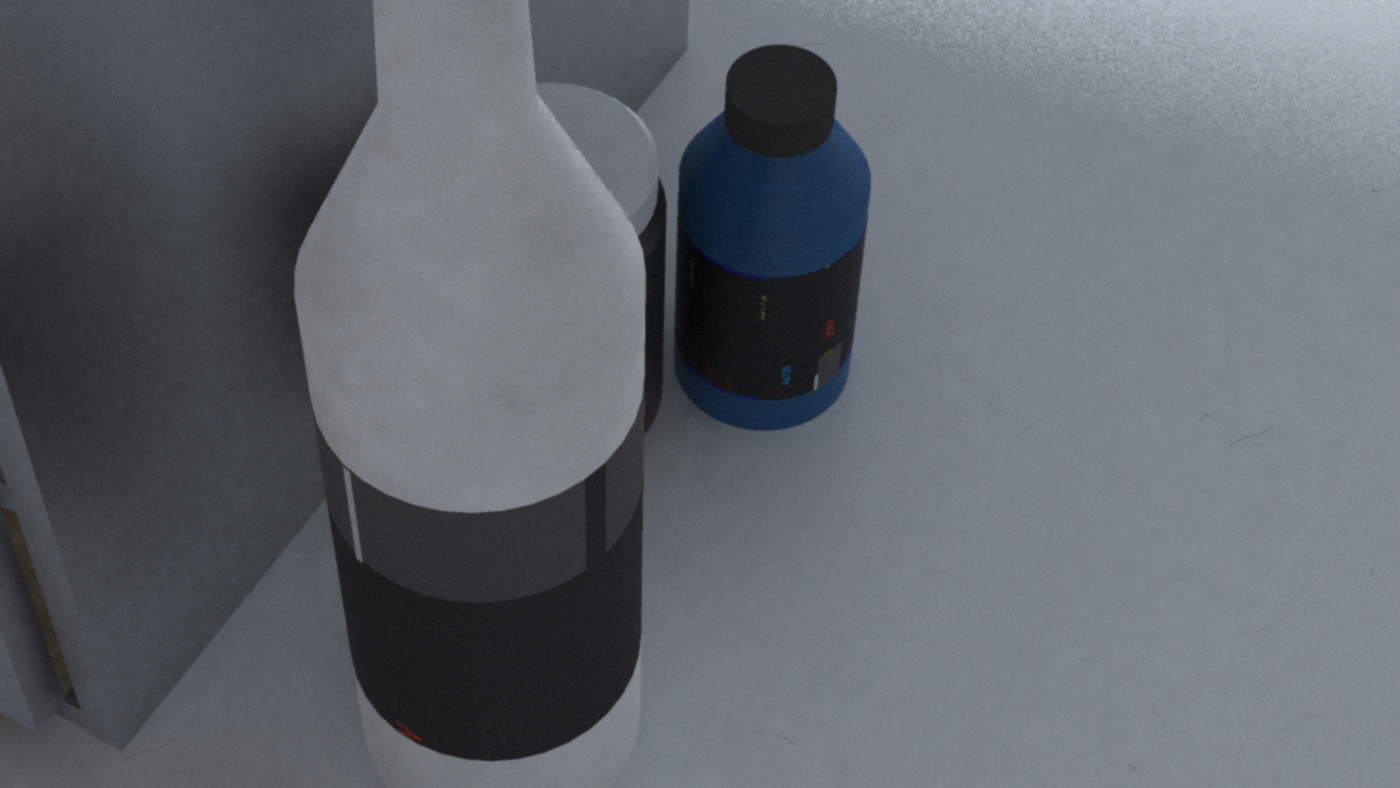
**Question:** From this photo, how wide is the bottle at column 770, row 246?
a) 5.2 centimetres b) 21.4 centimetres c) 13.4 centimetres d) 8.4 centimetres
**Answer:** a) 5.2 centimetres

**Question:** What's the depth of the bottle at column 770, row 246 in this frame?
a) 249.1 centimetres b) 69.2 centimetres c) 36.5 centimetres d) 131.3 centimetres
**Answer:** b) 69.2 centimetres

